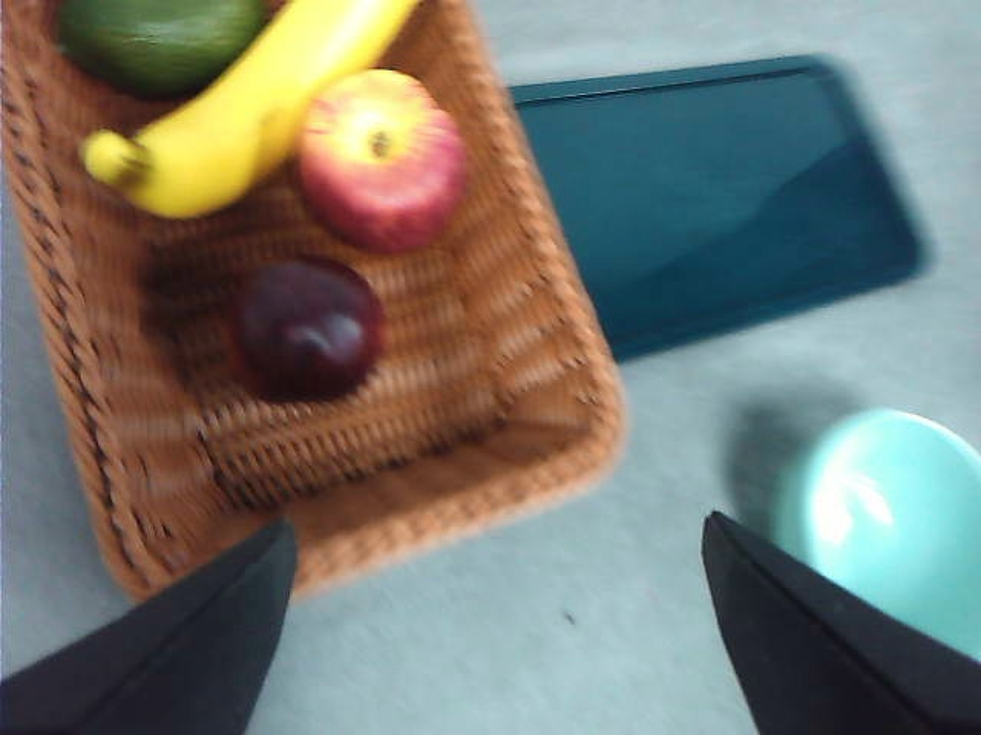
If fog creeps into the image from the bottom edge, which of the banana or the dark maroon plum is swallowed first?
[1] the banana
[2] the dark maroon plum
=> [2]
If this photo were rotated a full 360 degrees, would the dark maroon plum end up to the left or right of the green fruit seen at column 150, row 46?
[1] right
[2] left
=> [1]
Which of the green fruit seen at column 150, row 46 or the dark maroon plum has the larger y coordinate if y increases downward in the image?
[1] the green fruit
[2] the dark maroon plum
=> [2]
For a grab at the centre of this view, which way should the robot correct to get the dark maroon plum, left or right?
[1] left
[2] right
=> [1]
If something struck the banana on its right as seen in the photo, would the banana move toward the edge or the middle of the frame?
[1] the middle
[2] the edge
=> [2]
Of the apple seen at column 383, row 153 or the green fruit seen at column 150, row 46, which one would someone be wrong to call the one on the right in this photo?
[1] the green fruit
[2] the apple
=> [1]
